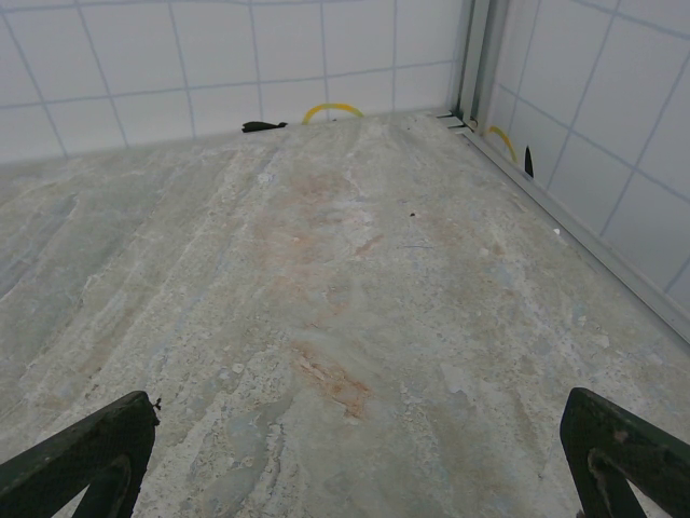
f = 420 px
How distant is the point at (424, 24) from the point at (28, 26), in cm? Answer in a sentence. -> The 3D distance between the point at (28, 26) and the point at (424, 24) comes to 37 cm.
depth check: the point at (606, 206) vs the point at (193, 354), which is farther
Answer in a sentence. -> Between the point at (193, 354) and the point at (606, 206), the one that lies farther from the camera is the point at (606, 206).
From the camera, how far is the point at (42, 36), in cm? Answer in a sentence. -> The image puts the point at (42, 36) at a depth of 37 cm.
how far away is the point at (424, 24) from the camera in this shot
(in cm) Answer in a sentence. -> Relative to the camera, the point at (424, 24) sits at a depth of 44 cm.
